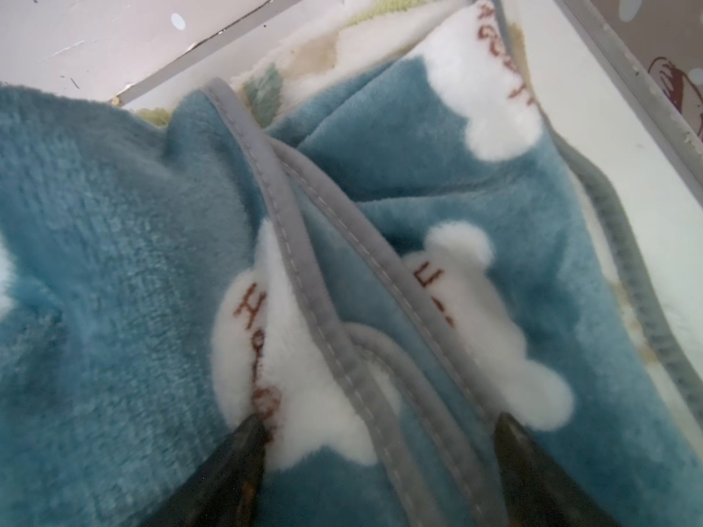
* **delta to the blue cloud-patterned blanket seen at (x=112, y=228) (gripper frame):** Left by 0.070 metres, then up by 0.060 metres, then forward by 0.010 metres.
